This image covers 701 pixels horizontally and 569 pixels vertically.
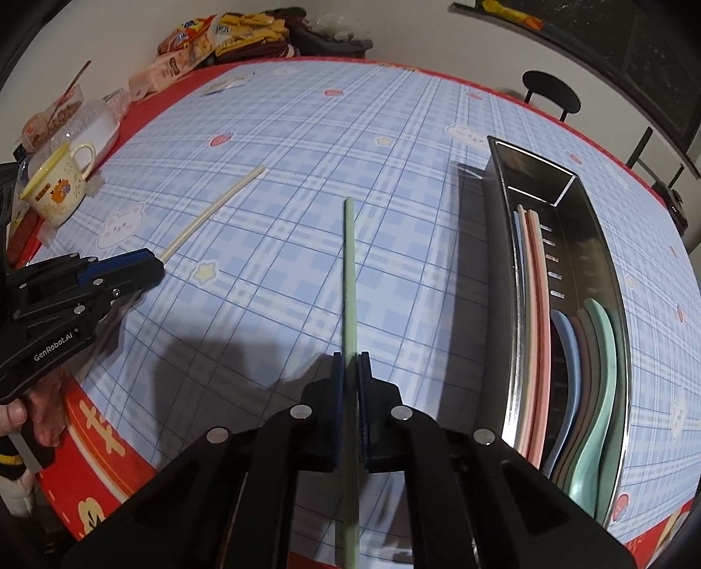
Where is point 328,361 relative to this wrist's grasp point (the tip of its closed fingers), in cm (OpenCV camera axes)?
(-1.1, -0.1, 0.3)

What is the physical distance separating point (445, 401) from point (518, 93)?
1.295m

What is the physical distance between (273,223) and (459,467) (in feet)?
0.561

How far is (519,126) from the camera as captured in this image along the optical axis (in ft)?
0.890

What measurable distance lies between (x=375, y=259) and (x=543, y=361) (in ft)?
0.386

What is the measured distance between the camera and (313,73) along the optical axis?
1.098ft

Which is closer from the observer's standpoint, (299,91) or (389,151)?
(389,151)

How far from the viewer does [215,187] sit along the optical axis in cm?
19.5

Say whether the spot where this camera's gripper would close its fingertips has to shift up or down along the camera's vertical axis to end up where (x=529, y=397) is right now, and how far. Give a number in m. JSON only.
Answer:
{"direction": "down", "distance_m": 0.019}

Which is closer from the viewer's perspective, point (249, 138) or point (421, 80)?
point (249, 138)

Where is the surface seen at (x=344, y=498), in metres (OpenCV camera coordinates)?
(-0.002, 0.097, 0.099)

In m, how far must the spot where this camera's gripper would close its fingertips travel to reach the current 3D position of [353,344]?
0.011

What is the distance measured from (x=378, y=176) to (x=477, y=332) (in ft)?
0.446

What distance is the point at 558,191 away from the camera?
0.178 m

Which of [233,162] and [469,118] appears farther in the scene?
[469,118]

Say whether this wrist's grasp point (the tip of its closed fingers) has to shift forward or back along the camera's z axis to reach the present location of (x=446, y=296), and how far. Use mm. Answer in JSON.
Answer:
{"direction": "forward", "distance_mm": 20}

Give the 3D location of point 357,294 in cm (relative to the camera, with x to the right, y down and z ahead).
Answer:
(0.5, 0.2, 15.0)

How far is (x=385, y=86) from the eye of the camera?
0.301 m

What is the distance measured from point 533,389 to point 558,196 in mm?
182

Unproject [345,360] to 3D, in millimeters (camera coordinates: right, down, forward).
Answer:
(-2, 34, 130)

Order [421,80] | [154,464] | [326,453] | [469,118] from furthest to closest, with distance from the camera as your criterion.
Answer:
[421,80] > [469,118] > [154,464] > [326,453]

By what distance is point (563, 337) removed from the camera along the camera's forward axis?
11.9cm

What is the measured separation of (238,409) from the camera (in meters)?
0.119

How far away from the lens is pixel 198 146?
233 millimetres

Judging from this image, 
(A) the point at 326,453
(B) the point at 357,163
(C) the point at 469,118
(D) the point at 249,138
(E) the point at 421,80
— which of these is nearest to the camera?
(A) the point at 326,453

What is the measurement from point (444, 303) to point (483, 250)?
0.174 feet

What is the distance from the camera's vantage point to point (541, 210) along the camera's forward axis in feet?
0.613
